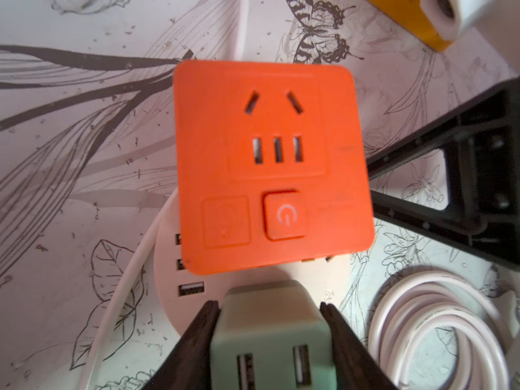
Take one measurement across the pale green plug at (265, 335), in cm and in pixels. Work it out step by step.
True size ≈ 3.7 cm
Opposite edges: (212, 335), (331, 335)
Apparent size = 331 - 212 = 119 px
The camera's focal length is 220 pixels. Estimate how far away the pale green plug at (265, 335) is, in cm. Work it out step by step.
Depth = focal length × true size / apparent size = 220 × 3.7 / 119 = 6.8 cm
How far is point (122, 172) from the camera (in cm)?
13.5
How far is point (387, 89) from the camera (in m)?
0.18
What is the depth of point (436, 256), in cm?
17.5
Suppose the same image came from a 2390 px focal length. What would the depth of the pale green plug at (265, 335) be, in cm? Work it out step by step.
Depth = focal length × true size / apparent size = 2390 × 3.7 / 119 = 74.3 cm
